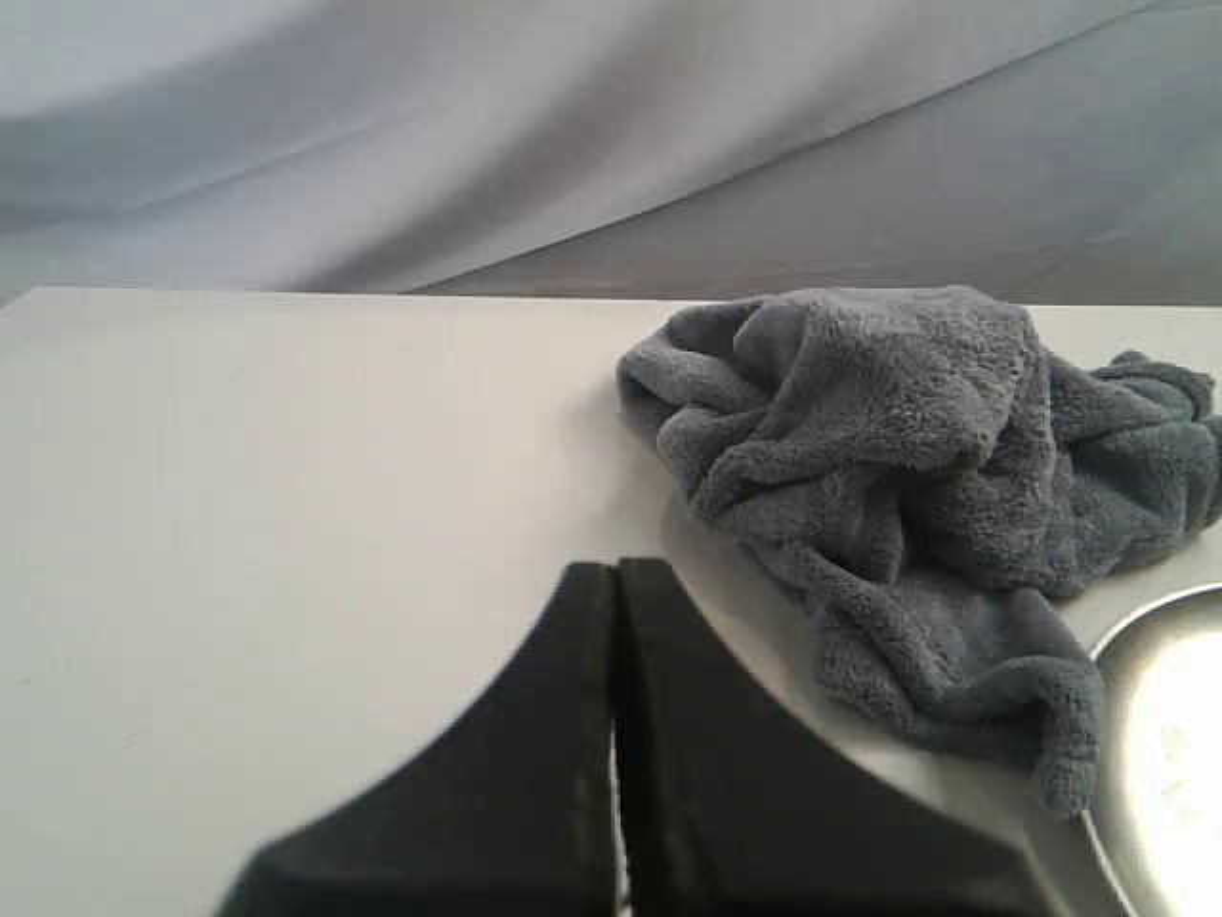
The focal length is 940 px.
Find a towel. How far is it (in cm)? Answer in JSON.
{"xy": [915, 476], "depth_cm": 38.2}
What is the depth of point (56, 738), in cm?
34.9
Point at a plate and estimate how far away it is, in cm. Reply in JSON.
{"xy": [1171, 765], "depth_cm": 32.4}
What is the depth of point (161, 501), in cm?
48.2
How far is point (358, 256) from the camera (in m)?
1.118
